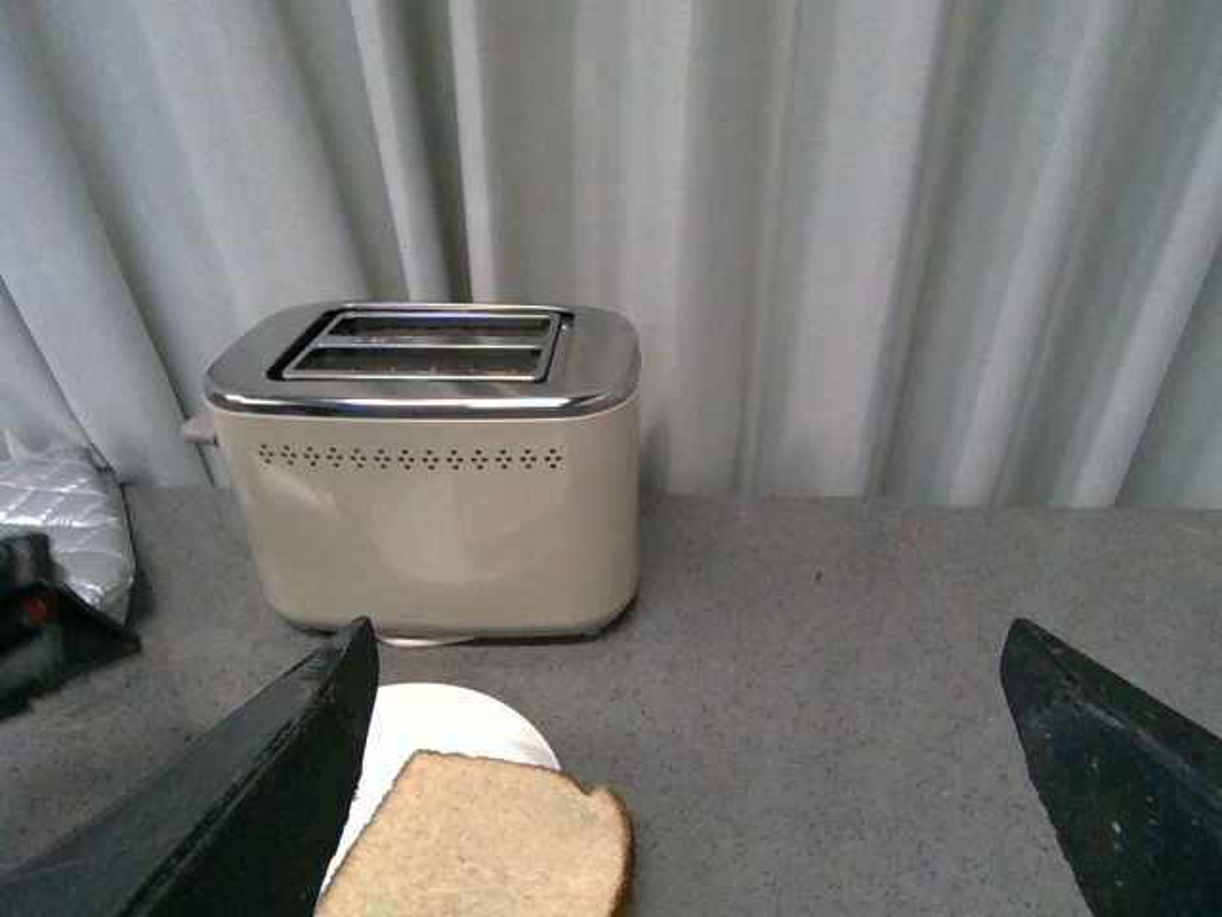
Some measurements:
The toaster near (430, 480): how wide? ~23.4 centimeters.
depth of the pale curtain near (860, 230) ~54.8 centimeters.
For this image, determine the depth of the silver quilted mitt near (67, 526). ~56.0 centimeters.
